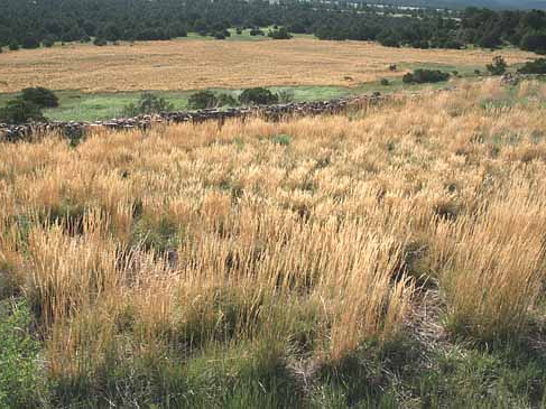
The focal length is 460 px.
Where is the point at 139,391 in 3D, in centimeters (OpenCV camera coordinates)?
(-67, 94, 230)

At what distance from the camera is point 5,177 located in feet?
21.3

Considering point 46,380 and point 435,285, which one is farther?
point 435,285

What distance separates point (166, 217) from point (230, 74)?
57807 millimetres

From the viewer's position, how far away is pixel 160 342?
252 cm

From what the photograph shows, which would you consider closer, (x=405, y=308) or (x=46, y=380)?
(x=46, y=380)

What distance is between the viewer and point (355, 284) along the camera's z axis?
2.97 meters

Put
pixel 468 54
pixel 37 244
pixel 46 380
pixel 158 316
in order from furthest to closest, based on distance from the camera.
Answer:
pixel 468 54
pixel 37 244
pixel 158 316
pixel 46 380

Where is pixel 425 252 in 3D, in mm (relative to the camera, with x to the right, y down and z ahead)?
(1351, 428, 4205)

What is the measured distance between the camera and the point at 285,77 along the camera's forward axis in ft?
178

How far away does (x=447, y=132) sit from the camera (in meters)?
10.8

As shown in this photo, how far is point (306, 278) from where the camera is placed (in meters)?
3.60

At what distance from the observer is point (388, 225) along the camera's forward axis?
174 inches

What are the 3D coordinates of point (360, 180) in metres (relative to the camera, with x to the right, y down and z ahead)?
(1.16, -0.31, 6.26)

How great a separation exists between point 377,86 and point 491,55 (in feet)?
131

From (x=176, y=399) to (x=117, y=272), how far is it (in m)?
1.24

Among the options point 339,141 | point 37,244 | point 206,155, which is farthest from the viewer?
point 339,141

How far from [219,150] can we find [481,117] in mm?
7444

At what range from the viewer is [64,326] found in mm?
2551

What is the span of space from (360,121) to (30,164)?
8301mm

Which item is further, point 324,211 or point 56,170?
point 56,170

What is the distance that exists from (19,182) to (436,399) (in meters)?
5.49

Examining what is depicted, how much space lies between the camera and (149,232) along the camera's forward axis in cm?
432
